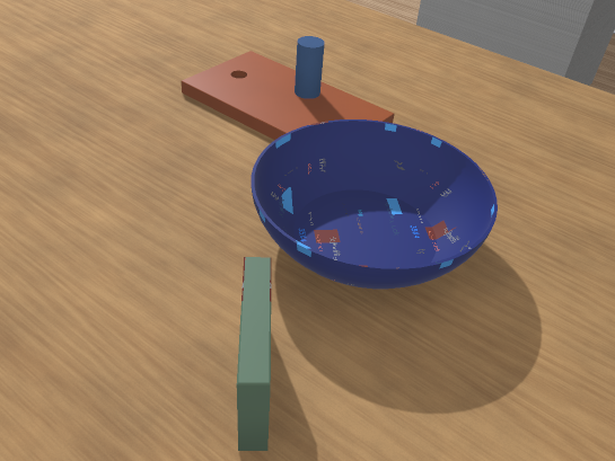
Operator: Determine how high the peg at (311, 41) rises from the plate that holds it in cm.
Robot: 5cm
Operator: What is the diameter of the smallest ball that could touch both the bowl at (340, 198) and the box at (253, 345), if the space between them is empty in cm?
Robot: 3cm
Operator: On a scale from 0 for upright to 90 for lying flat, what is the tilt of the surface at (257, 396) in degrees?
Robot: 0 degrees
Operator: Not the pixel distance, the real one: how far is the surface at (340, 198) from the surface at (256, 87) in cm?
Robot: 18cm
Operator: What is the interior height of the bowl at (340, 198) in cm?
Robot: 5cm
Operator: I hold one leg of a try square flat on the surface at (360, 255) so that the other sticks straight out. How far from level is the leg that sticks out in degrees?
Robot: 90 degrees
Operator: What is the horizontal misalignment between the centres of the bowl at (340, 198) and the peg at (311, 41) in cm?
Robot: 20cm
